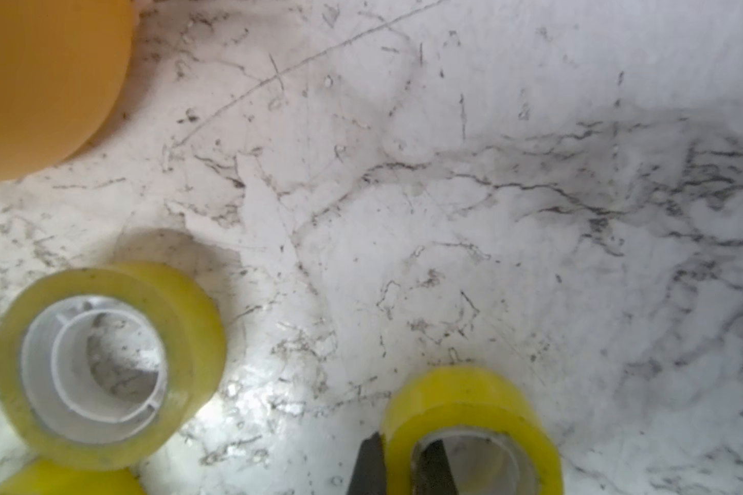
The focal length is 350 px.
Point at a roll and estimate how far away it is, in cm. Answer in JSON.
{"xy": [110, 338], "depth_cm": 10.3}
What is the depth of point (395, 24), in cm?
10.1
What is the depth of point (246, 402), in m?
0.11
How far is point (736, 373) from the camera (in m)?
0.11
